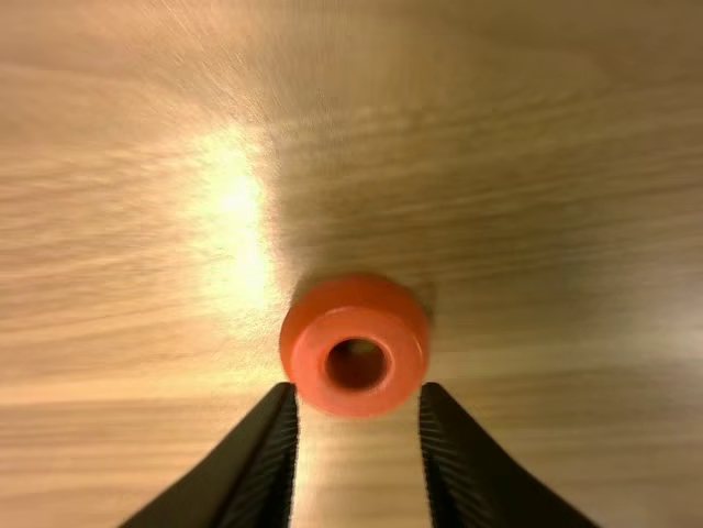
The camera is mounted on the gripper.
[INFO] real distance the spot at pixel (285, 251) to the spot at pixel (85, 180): 6 cm
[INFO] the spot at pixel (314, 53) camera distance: 11 cm
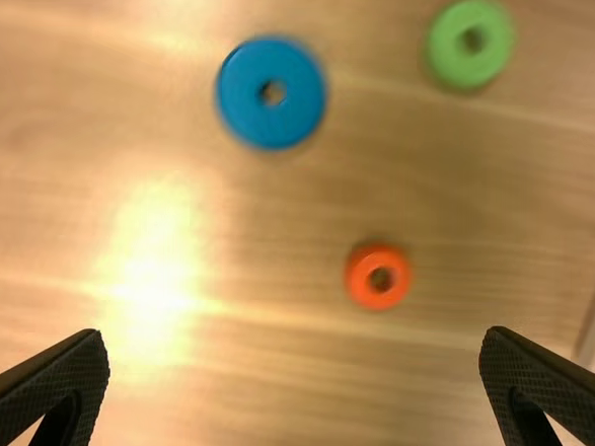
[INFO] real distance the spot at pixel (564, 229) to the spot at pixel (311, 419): 22 cm
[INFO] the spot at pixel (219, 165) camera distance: 25 cm
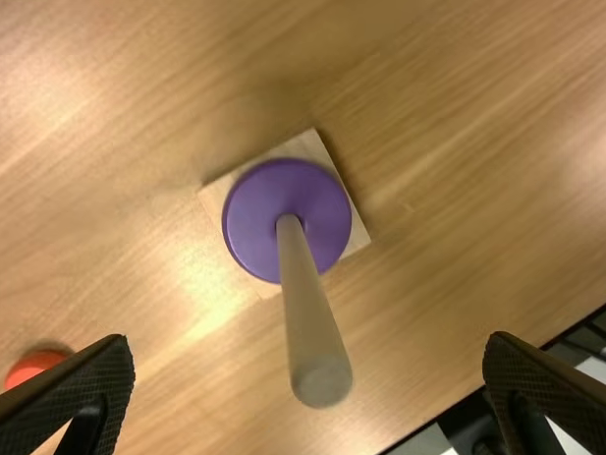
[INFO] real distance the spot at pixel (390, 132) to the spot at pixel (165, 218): 16 cm
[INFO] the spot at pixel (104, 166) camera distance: 24 cm
